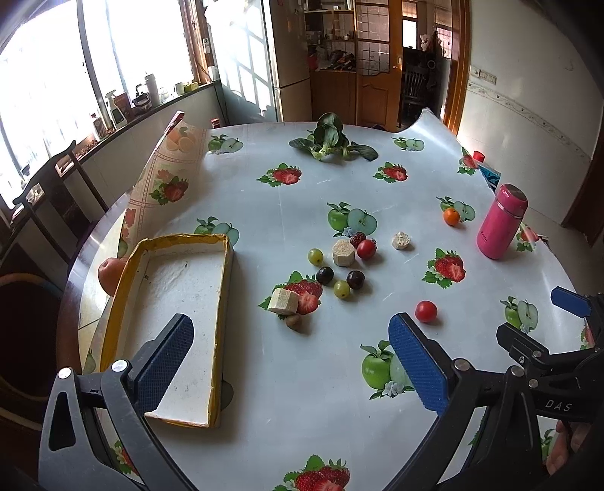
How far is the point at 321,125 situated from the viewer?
1.738 ft

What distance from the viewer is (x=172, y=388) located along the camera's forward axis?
249 mm

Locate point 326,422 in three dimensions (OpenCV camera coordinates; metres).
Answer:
(0.042, 0.203, 0.213)

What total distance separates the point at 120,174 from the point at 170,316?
1253 mm

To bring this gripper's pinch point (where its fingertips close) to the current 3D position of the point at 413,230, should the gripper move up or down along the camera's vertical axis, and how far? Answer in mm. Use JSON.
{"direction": "up", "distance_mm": 67}

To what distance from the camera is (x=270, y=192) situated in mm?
456

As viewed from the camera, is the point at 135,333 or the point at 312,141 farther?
the point at 312,141

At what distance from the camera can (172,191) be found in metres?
0.47

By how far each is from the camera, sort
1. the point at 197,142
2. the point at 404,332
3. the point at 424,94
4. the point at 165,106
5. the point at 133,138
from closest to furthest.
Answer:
the point at 404,332
the point at 197,142
the point at 133,138
the point at 165,106
the point at 424,94

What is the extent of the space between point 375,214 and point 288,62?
5.123ft

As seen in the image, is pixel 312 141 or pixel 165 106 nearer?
pixel 312 141

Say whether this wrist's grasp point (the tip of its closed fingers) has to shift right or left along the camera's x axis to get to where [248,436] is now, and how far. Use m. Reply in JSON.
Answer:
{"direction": "left", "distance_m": 0.049}

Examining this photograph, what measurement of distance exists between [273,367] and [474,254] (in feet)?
1.29

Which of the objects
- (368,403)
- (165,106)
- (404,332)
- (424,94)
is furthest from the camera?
(424,94)

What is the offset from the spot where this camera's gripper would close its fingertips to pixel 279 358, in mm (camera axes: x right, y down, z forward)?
(-14, 109, 148)

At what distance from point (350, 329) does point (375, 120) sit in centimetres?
247.4

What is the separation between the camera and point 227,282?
1.118 feet

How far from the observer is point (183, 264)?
15.35 inches

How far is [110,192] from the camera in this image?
3.466 feet

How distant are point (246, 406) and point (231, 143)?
0.56 metres

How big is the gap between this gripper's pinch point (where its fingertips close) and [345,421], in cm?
19.5

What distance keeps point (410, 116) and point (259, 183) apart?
10.018ft

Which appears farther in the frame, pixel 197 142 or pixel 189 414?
pixel 197 142

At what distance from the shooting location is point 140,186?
423 mm

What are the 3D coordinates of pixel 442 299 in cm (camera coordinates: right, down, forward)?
(23.1, 7.9, 29.3)

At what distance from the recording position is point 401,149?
550 mm

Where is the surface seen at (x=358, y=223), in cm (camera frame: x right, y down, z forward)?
(12.4, -4.6, 41.2)
